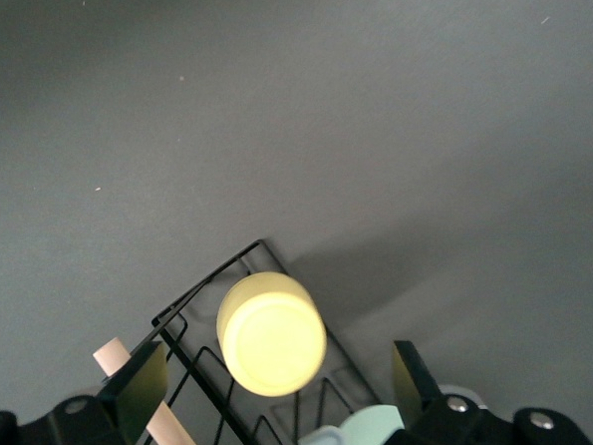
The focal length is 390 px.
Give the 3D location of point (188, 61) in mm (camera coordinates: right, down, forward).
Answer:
(-98, -147, 349)

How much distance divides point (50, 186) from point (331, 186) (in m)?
0.27

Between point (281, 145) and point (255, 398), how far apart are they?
0.809ft

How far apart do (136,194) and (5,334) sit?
7.74 inches

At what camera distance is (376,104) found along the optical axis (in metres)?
0.35

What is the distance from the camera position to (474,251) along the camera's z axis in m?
0.36

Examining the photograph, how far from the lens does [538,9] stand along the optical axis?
33.5 centimetres

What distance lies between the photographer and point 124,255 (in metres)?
0.37

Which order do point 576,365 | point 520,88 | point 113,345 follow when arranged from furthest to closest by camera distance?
point 576,365 → point 520,88 → point 113,345

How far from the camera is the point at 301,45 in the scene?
0.34 meters

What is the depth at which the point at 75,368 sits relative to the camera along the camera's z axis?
383mm

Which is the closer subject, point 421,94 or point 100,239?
point 421,94

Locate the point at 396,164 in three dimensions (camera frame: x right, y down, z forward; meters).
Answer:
(0.091, -0.054, 0.353)

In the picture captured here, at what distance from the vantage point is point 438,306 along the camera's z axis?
365 mm

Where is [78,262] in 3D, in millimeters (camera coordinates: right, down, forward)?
(-212, 39, 372)

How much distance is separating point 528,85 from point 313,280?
0.26 meters

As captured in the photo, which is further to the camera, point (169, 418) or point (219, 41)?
point (219, 41)

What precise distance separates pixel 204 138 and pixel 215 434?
0.29 meters

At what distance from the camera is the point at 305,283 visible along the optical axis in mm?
367

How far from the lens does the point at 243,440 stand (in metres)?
0.38

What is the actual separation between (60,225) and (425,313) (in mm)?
360

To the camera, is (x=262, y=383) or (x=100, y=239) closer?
(x=262, y=383)

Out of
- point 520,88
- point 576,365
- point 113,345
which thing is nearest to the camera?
point 113,345
